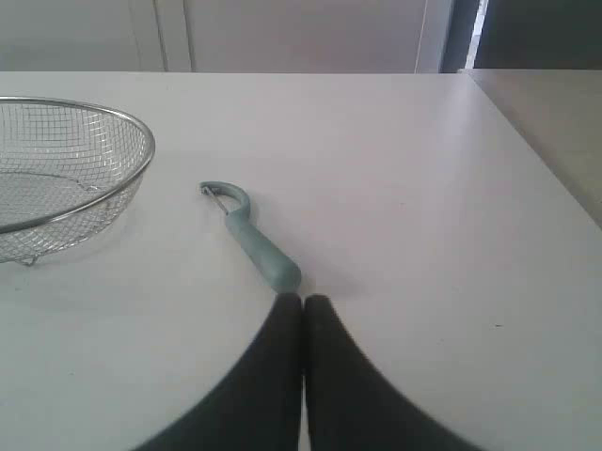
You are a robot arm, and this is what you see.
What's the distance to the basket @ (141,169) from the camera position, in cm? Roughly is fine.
It's roughly 35 cm from the lens.
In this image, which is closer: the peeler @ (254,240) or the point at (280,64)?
I'd say the peeler @ (254,240).
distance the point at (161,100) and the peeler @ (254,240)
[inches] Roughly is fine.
They're about 13 in apart.
